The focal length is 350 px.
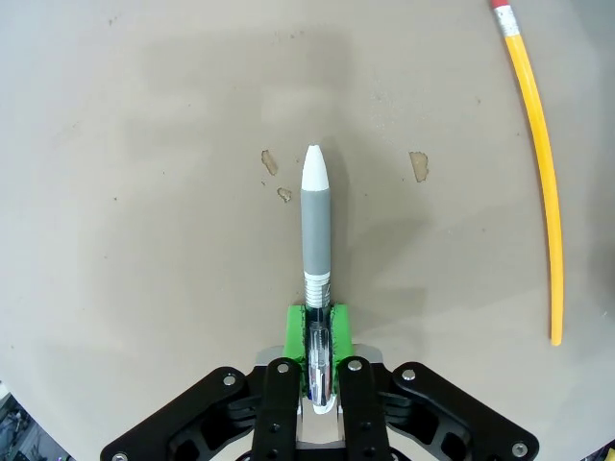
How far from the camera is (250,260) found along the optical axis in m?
0.150

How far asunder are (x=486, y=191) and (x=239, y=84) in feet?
0.360

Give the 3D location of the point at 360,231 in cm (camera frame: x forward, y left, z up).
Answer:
(14.3, -2.2, 0.1)

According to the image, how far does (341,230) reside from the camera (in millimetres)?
143

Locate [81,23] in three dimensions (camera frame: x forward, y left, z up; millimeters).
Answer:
(108, 98, 92)

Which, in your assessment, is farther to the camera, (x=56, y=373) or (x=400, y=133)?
(x=56, y=373)

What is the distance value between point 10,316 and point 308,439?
0.735ft

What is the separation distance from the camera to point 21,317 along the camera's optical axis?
0.174m

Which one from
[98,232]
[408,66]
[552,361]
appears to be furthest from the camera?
[552,361]

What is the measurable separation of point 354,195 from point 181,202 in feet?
0.236

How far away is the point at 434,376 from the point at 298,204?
0.083m

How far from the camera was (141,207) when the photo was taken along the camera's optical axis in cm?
14.2

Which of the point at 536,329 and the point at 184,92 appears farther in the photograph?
the point at 536,329

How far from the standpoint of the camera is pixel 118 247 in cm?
15.0

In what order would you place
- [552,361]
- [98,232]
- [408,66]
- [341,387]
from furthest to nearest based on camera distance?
[552,361], [98,232], [408,66], [341,387]

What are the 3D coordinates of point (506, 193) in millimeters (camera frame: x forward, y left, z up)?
(134, -87, 18)

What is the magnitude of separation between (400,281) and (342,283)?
26 mm

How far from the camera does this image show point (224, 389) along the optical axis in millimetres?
95

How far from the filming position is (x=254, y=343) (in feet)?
0.553

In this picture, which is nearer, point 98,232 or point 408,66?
point 408,66

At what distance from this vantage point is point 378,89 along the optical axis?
121 millimetres

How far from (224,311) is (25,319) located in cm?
15.1

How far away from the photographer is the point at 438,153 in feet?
0.424
